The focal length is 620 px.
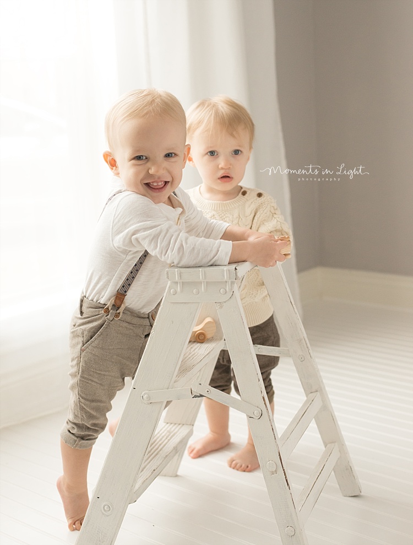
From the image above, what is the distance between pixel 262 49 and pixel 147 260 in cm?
161

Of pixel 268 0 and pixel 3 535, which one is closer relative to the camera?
pixel 3 535

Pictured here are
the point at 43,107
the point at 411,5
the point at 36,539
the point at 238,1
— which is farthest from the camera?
the point at 411,5

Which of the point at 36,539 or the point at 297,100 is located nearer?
the point at 36,539

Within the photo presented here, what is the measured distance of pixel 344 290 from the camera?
3242mm

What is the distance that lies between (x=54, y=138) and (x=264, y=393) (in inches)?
47.4

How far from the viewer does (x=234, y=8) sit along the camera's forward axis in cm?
232

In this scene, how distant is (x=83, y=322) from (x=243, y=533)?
0.60m

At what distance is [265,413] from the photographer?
1111mm

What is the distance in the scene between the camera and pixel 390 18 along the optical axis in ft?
9.32

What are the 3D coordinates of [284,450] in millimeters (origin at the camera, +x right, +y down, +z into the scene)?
(146, 334, 1169)

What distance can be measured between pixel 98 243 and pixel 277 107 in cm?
159

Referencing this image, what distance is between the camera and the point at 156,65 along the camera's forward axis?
2.17m

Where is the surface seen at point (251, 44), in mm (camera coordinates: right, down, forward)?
(186, -932, 2545)

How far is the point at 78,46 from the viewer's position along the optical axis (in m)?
1.96

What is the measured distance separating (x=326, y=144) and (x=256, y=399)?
2.27m

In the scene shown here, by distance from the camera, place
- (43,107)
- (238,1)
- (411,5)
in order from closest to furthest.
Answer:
(43,107)
(238,1)
(411,5)

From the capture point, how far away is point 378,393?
6.90ft

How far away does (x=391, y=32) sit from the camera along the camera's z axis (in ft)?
9.34

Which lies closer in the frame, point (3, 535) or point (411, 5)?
point (3, 535)

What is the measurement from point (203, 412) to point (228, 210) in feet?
2.50

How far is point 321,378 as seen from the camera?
1433mm

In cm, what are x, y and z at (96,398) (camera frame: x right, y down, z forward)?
(-23, 26, 130)
